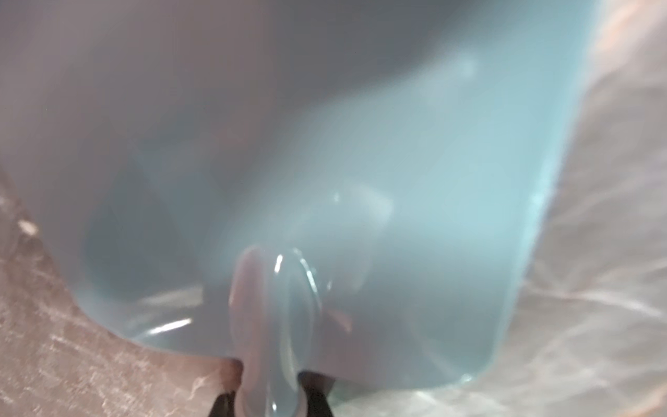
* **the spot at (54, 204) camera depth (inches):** 2.5
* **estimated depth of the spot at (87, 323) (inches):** 3.4
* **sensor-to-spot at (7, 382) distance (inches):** 4.4
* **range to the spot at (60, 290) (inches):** 3.1
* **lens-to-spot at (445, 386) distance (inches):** 3.4
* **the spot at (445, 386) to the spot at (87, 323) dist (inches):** 3.6
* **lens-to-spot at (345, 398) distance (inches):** 3.7
